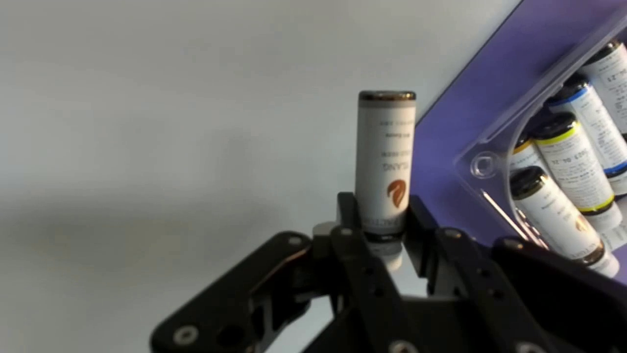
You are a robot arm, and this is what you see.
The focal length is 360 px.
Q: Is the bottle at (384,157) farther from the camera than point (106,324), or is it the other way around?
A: Point (106,324) is deeper.
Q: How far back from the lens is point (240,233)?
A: About 26.9 cm from the camera.
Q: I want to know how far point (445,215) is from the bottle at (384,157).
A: Just about 13.3 cm.
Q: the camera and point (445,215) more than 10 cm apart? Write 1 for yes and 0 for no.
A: 1
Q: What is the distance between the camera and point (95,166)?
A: 26.1 cm.
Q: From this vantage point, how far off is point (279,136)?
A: About 24.9 cm.
